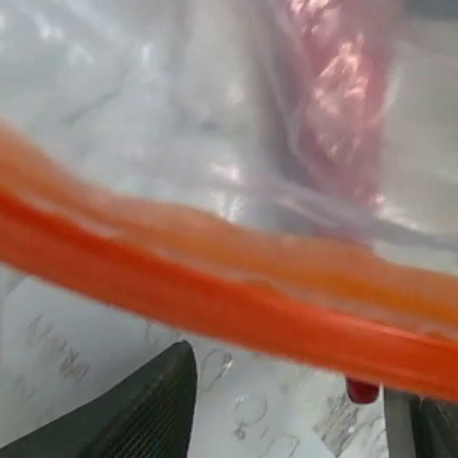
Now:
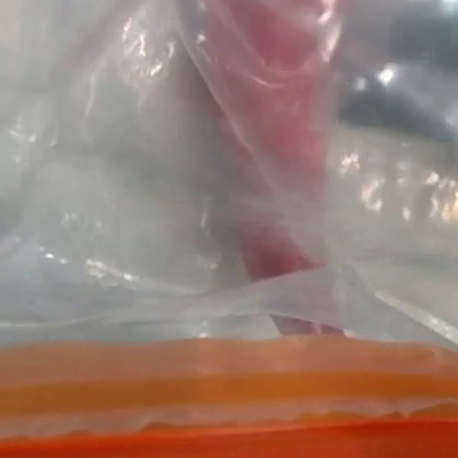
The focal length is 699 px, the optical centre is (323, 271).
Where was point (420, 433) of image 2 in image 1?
on the gripper
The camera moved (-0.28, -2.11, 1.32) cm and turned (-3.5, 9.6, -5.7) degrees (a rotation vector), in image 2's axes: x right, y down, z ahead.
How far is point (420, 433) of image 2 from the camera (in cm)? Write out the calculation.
Match in image 1: it moves with the camera, so can't triangulate
Depth ≈ 9.2 cm
